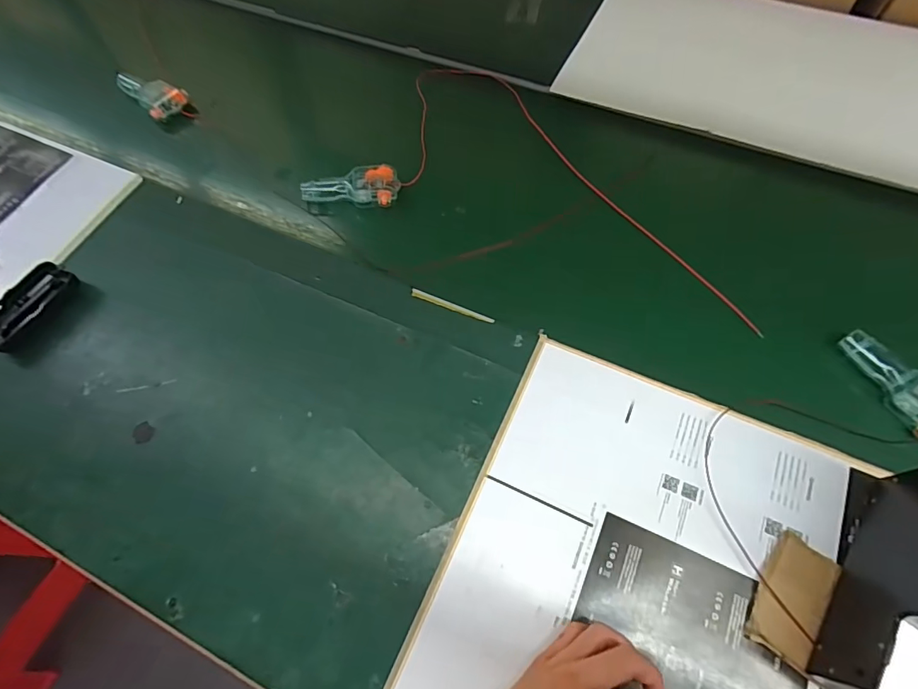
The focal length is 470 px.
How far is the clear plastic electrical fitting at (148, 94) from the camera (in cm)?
72.0
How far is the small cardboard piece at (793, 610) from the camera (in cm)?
39.6
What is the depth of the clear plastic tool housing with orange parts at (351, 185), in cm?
62.2
